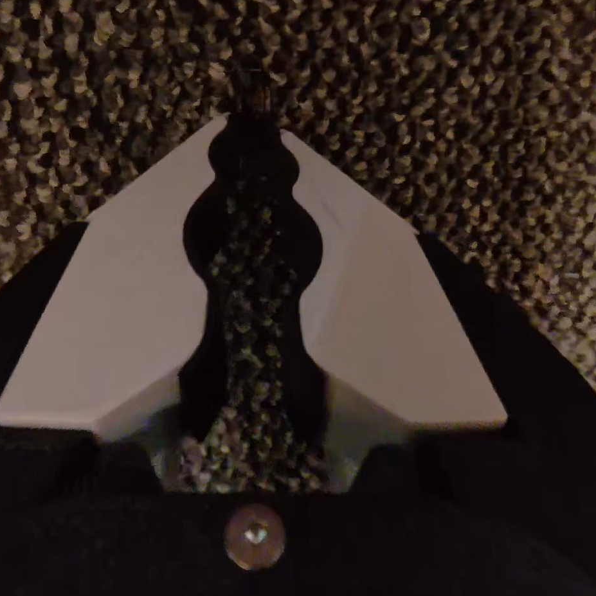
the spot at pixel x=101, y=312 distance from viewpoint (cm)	7.9
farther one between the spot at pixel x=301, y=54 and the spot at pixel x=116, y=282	spot at pixel x=301, y=54
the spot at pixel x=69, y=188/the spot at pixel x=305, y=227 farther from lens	spot at pixel x=69, y=188
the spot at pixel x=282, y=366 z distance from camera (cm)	18.5
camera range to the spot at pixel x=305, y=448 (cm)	20.2
